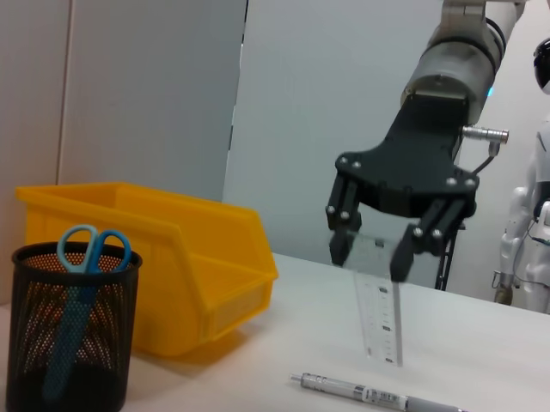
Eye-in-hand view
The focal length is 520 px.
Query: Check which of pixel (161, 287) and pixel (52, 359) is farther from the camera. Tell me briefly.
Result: Between pixel (161, 287) and pixel (52, 359), the one lying at greater depth is pixel (161, 287).
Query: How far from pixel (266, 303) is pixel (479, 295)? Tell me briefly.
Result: The vector from pixel (479, 295) to pixel (266, 303) has a length of 2239 millimetres.
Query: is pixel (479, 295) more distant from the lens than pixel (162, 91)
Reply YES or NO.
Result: YES.
